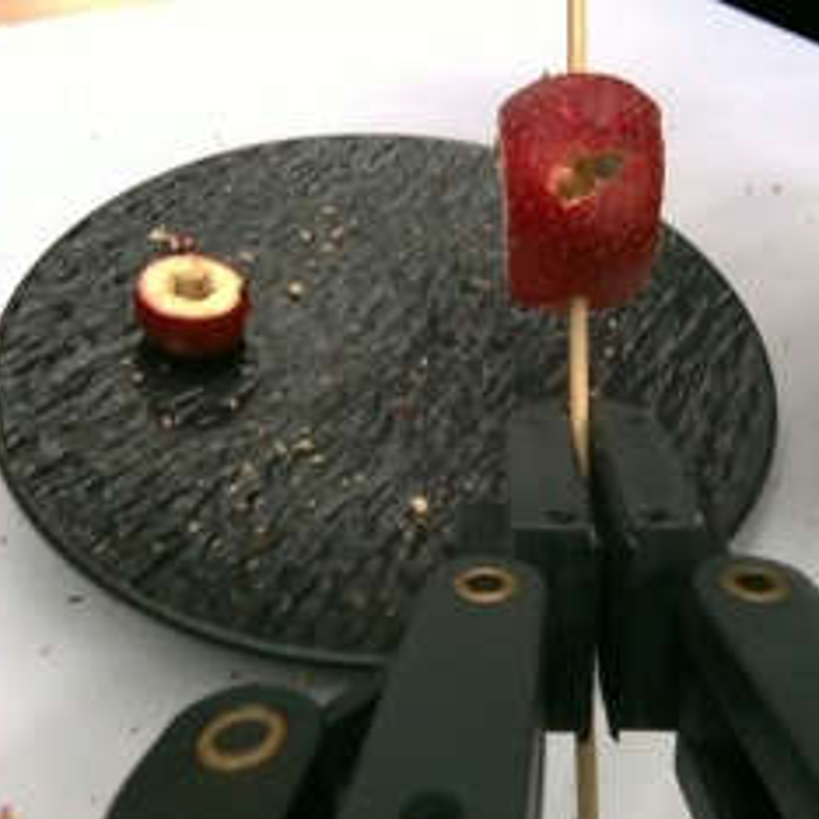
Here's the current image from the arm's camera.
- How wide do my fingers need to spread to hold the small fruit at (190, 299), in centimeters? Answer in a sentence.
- It measures about 2.8 centimeters.
